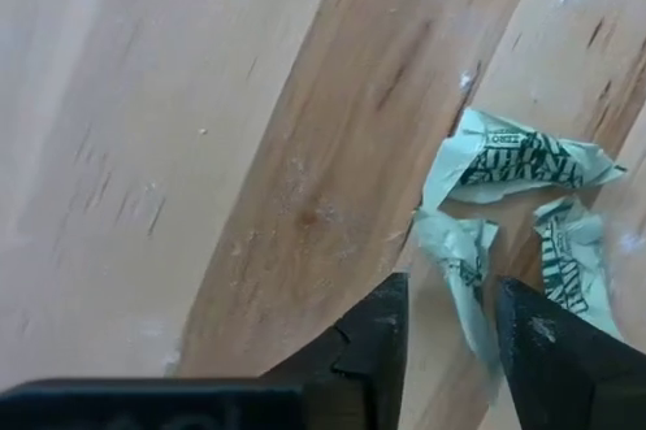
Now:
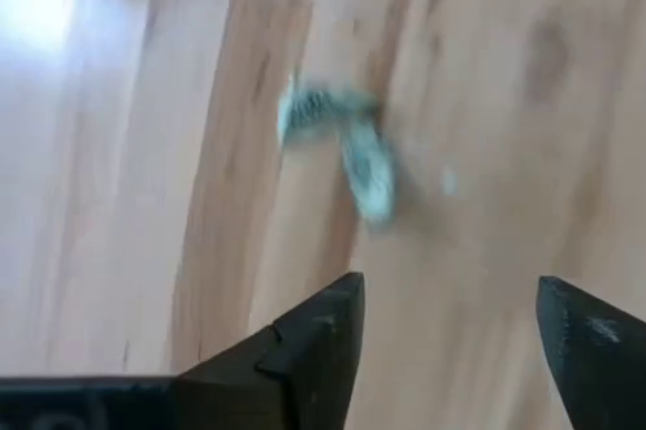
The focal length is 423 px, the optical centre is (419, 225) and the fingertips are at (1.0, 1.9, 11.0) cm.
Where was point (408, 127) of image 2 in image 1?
[633, 214]
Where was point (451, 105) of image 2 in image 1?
out of view
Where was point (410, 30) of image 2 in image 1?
out of view
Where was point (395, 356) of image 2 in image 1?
out of view
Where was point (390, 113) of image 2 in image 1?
[616, 189]
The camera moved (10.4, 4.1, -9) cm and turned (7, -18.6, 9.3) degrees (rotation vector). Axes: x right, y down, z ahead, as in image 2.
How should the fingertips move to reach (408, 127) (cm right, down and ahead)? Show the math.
In image 1: (633, 214)
Lens distortion: small
Without the rotation = (633, 214) rotated by (-7, 18.6, -9.3) degrees = (846, 213)
Parallax in x = 846 - 408 = 438 px
Pixels from centre = 846 - 419 = 427 px
Depth = (focal length · move right - pixels from centre · move ahead) / parallax = (423 · 10.4 - 427 · (-9)) / 438 = (4399.2 - (-3843)) / 438 = 8242.2 / 438 = 18.8 cm
Right of the camera = (x - centre x) · depth / focal length = (408 - 419) · 18.8 / 423 = -0.5 cm
Down from the camera = (y - centre y) · depth / focal length = (127 - 225) · 18.8 / 423 = -4.4 cm
From the fingertips = (right, down, depth) - fingertips = (-0.5, -4.4, 18.8) - (1.0, 1.9, 11.0) = (-1.5, -6.3, 7.8) cm
If I closed now, would that point be between the fingertips? no
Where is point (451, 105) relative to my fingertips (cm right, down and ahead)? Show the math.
In image 1: out of view, so can't triangulate
Depth ≈ 18.4 cm
Right of the camera = (x - centre x) · depth / focal length = (451 - 419) · 18.4 / 423 = 1.4 cm
Down from the camera = (y - centre y) · depth / focal length = (105 - 225) · 18.4 / 423 = -5.2 cm
From the fingertips = (right, down, depth) - fingertips = (1.4, -5.2, 18.4) - (1.0, 1.9, 11.0) = (0.4, -7.1, 7.4) cm
If I closed now, would that point be between the fingertips? no
